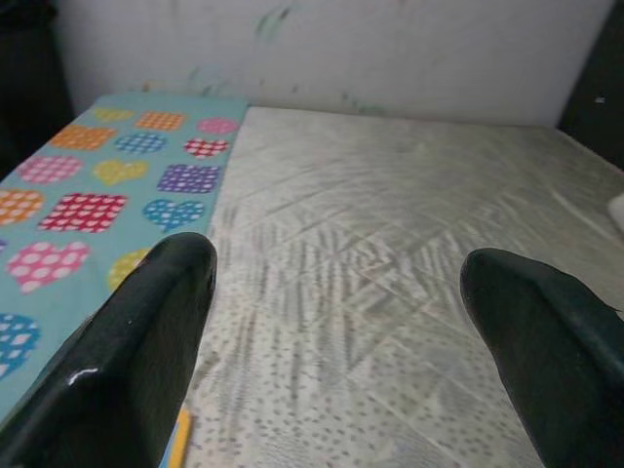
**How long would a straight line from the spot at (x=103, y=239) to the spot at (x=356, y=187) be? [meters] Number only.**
0.586

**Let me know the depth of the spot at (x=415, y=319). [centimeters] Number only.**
65.9

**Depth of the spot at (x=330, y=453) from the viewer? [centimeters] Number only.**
46.9

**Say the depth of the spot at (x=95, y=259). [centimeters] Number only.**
69.6

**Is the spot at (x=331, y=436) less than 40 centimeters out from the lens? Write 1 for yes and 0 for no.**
0

